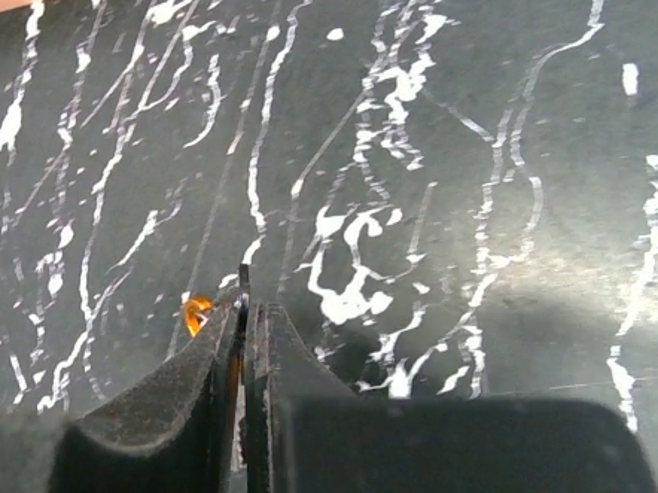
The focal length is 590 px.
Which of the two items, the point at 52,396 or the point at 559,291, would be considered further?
the point at 52,396

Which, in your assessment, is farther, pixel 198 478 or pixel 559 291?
pixel 559 291

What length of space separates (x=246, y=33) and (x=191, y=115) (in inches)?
1.59

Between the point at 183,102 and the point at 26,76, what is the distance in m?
0.095

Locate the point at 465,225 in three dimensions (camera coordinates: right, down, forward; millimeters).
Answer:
(46, -7, 204)

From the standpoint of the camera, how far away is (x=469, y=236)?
0.203 metres

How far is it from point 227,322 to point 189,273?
111 mm

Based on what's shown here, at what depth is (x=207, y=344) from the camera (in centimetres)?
10.9

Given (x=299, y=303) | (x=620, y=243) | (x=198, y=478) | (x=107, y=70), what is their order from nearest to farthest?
(x=198, y=478) < (x=620, y=243) < (x=299, y=303) < (x=107, y=70)

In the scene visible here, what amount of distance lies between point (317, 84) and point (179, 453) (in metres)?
0.183

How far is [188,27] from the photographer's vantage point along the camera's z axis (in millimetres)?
248

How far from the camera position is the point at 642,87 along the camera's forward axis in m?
0.192

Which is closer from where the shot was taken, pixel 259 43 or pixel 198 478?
pixel 198 478

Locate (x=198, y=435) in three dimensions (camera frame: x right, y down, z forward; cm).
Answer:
(-1.9, 2.8, 8.4)

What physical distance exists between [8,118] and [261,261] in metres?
0.157

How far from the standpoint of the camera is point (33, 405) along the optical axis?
0.822 feet

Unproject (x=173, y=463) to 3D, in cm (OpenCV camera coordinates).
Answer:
(-1.7, 2.4, 6.3)

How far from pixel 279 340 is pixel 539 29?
152 millimetres

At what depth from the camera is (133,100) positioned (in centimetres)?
25.3

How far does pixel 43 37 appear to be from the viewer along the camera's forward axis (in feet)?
0.898

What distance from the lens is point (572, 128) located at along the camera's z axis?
197mm

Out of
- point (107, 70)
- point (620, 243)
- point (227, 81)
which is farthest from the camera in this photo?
point (107, 70)

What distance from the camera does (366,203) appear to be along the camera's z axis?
21.5 cm
